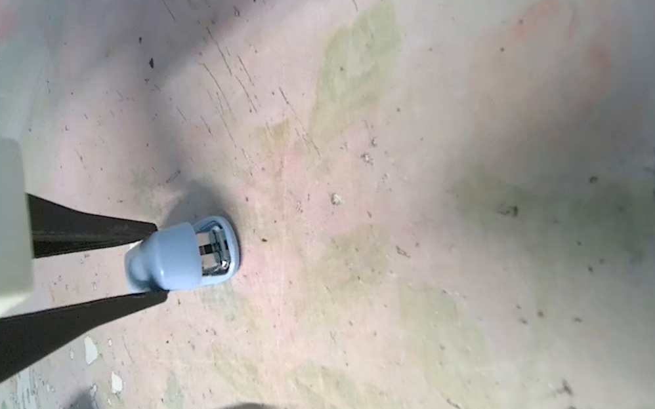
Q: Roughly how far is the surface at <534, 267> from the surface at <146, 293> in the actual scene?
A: 14.8 centimetres
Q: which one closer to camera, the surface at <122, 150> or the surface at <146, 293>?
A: The surface at <146, 293>
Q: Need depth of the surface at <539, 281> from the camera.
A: 12.8 centimetres
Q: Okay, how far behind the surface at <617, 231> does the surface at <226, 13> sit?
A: 7.5 centimetres
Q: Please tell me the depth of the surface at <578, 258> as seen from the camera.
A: 12.2 centimetres
